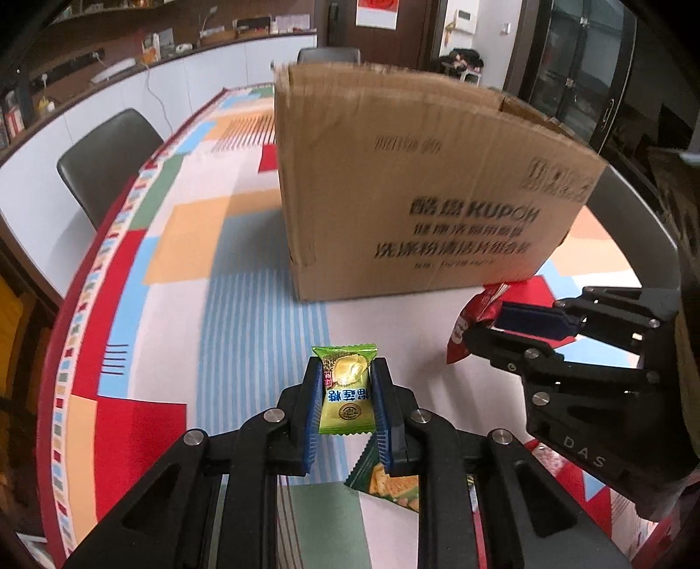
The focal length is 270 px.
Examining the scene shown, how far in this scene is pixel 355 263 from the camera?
6.63 inches

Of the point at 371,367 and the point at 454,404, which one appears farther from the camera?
the point at 454,404

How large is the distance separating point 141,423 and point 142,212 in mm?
262

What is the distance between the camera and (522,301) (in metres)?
0.216

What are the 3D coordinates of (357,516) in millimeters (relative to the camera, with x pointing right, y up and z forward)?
(6, -129, 120)

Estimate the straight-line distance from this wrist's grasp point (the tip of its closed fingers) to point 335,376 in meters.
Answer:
0.020

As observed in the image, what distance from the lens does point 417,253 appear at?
16.9 cm

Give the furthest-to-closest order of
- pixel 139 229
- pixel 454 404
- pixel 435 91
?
1. pixel 139 229
2. pixel 435 91
3. pixel 454 404

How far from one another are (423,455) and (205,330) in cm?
17.6

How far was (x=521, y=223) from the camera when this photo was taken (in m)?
0.154

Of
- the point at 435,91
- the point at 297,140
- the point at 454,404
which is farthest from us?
the point at 435,91

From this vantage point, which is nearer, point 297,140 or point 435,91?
point 297,140

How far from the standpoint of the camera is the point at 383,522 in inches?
4.63

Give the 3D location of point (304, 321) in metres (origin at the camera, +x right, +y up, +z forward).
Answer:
(-0.031, -0.017, 0.193)

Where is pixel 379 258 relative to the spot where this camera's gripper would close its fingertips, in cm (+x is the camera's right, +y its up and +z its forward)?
(2.0, 6.0, 3.7)

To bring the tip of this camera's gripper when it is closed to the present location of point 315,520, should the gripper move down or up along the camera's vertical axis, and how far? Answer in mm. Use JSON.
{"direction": "down", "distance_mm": 96}

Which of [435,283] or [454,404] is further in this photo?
[435,283]

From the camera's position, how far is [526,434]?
147 millimetres

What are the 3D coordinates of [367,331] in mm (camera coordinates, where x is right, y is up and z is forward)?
(15, -24, 191)

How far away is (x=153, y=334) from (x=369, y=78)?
28.1 cm

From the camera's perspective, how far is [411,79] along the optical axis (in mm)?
176

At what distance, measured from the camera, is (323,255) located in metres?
0.157

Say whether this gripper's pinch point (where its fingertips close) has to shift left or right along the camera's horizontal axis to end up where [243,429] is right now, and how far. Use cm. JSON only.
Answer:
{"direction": "left", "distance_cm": 3.2}

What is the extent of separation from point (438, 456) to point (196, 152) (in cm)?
49.6

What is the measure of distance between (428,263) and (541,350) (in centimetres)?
9.9

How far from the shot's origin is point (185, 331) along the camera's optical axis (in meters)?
0.181

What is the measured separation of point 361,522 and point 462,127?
0.708 ft
